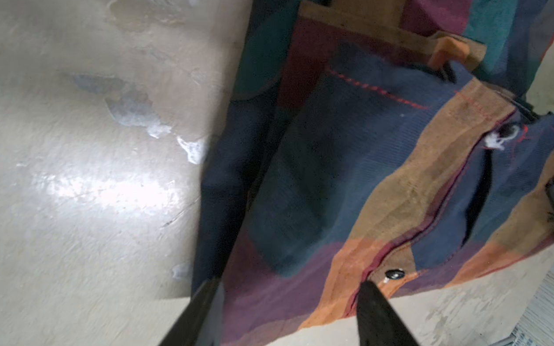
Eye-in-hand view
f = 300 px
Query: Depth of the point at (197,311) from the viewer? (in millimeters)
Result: 81 mm
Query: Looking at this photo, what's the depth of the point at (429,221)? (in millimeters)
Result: 190 mm
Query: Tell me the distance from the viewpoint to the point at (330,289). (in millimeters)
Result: 195 mm
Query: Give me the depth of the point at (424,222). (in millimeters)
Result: 188 mm
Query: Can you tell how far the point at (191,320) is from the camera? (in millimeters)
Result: 78 mm
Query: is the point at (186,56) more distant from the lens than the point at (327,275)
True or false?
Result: False
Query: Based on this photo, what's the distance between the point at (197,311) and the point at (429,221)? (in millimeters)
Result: 160 mm
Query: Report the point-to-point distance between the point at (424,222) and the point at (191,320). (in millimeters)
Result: 158 mm
